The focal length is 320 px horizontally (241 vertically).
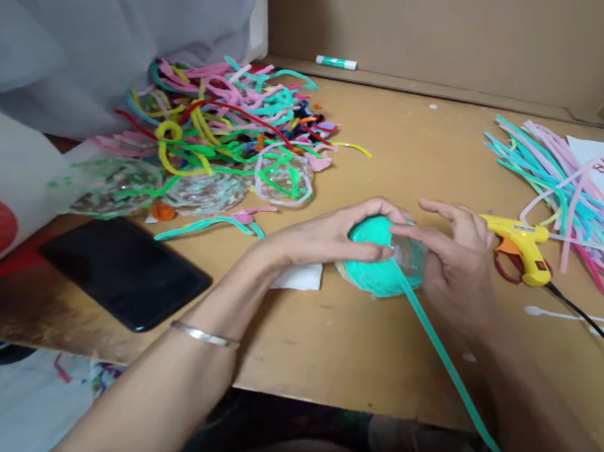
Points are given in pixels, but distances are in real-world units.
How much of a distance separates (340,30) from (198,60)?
375 millimetres

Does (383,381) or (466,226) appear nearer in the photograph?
(466,226)

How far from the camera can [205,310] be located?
29.2 cm

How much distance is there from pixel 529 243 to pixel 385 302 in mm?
207

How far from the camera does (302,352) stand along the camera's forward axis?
338mm

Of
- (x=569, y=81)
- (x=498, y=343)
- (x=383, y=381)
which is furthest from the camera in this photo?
(x=569, y=81)

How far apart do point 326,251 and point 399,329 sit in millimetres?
150

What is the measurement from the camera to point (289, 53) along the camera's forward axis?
690 mm

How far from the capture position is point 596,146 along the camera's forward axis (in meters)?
0.539

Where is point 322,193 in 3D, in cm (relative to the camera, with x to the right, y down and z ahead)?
(3.1, -6.1, 45.4)

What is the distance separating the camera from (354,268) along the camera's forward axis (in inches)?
12.04

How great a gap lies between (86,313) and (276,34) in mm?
763

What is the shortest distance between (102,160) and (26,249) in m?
0.141

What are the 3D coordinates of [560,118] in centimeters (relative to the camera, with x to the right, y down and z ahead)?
(59.9, -32.3, 60.1)

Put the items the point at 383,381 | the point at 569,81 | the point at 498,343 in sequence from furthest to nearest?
the point at 569,81 → the point at 383,381 → the point at 498,343

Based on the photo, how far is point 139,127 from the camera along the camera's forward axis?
1.307 feet

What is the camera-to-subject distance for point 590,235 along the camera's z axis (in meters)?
0.387

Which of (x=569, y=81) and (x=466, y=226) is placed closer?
(x=466, y=226)

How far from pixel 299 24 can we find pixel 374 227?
69.7 centimetres

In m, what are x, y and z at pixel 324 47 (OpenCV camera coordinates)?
(0.049, -0.552, 0.660)

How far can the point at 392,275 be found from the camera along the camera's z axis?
295 millimetres

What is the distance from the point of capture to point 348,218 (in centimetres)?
29.7
